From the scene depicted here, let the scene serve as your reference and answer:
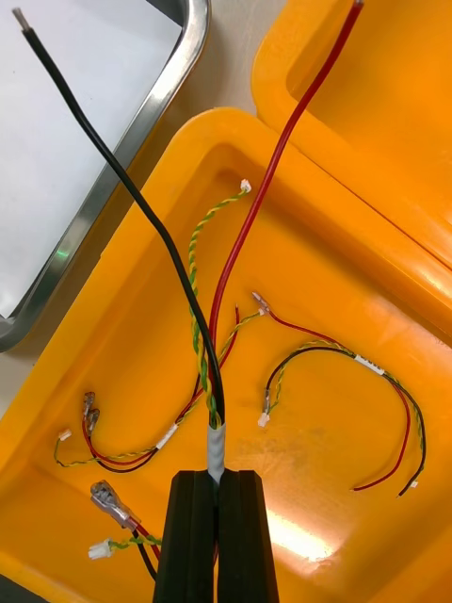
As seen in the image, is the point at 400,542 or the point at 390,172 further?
the point at 400,542

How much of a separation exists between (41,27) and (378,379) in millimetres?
308

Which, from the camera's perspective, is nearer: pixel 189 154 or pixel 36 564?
pixel 189 154

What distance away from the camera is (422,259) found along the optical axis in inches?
6.92

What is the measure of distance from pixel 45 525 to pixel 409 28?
1.293 ft

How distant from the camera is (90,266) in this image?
253 mm

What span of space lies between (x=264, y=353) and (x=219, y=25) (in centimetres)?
20.5

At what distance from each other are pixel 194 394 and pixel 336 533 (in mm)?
168

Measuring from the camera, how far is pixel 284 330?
0.255m

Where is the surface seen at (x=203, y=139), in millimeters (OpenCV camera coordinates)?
(-6, -72, 166)

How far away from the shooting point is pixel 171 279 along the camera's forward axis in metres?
0.251

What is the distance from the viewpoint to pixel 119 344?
264 millimetres

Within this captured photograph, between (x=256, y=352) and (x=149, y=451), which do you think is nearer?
(x=256, y=352)

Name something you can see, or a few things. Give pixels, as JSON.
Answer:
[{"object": "black-and-red cable", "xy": [142, 203]}]

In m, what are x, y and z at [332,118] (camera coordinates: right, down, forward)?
(0.069, -0.110, 0.222)

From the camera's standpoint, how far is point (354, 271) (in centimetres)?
24.3

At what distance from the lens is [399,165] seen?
227 mm

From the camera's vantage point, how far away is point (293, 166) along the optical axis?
0.550 ft
